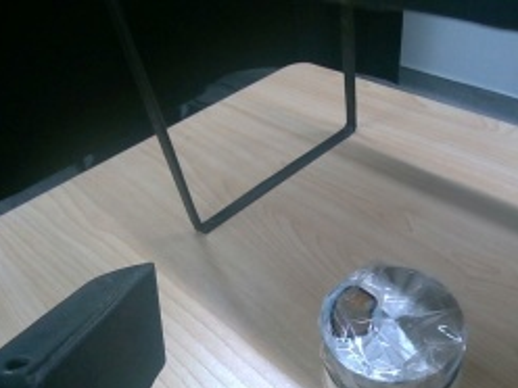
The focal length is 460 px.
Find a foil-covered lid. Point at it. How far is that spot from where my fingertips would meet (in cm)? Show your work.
Where the fingertips would meet: pixel (363, 278), depth ≈ 11.2 cm
Foil-covered lid: pixel (391, 318), depth ≈ 19.7 cm
Forward = object depth - fingertip depth = 19.7 - 11.2 = 8.5 cm
Right of the fingertips ≈ 1.9 cm
Down from the fingertips ≈ 2.2 cm
Distance = sqrt(forward^2 + right^2 + down^2) = sqrt(8.5^2 + 1.9^2 + 2.2^2) = 9.0 cm
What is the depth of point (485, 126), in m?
0.53
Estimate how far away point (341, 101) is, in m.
0.61
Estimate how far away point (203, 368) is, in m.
0.33
